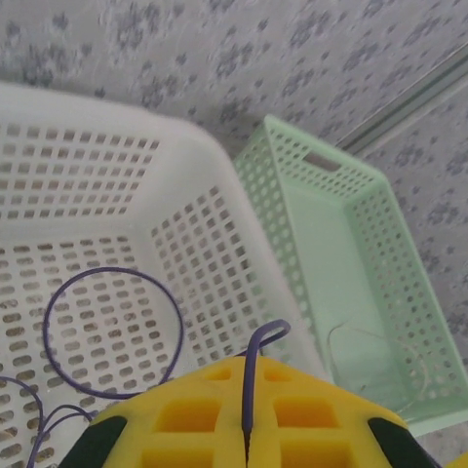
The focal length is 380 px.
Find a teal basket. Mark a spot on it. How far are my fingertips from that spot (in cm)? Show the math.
Where the fingertips would meet: pixel (246, 378), depth ≈ 9.3 cm
Teal basket: pixel (328, 210), depth ≈ 57.7 cm
Ahead = object depth - fingertip depth = 57.7 - 9.3 = 48.4 cm
Right of the fingertips ≈ 13.0 cm
Down from the fingertips ≈ -7.2 cm
Straight-line distance = sqrt(ahead^2 + right^2 + down^2) = sqrt(48.4^2 + 13.0^2 + (-7.2)^2) = 50.6 cm
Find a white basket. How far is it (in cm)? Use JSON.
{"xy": [51, 185], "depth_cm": 25.9}
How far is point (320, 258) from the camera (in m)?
0.51
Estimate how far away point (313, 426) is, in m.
0.07
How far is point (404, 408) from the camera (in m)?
0.46
